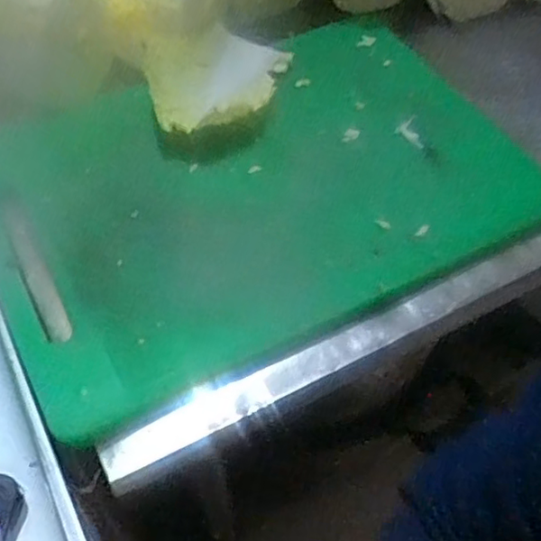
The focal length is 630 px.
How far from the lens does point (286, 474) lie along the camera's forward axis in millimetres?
571

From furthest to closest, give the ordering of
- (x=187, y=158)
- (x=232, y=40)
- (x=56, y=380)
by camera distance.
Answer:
(x=232, y=40)
(x=187, y=158)
(x=56, y=380)

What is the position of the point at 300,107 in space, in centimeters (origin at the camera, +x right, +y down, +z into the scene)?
(2.8, -14.9, 58.4)

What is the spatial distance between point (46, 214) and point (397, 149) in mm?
307

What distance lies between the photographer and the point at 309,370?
465mm

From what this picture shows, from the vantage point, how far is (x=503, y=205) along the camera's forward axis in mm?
542

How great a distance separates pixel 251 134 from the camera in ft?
1.827

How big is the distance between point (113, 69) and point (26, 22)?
0.082 m

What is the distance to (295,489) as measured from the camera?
572 mm

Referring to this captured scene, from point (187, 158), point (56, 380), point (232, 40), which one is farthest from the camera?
point (232, 40)

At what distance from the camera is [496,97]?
2.092 feet

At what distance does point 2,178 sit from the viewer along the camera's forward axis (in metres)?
0.531

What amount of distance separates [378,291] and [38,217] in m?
0.279

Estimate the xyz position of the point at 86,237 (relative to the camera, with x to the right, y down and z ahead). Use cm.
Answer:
(-14.7, -2.6, 50.5)

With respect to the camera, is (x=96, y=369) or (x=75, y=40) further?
(x=75, y=40)

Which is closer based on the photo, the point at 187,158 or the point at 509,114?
the point at 187,158

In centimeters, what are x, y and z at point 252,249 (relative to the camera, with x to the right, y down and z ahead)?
(-1.5, -1.7, 51.0)

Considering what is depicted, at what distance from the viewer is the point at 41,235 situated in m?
0.506

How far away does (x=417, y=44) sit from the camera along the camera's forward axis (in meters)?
0.664

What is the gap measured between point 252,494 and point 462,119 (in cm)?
41.0

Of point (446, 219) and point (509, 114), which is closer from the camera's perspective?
point (446, 219)

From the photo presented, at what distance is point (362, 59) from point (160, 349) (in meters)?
0.363

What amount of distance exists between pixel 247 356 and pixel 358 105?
27.5 cm
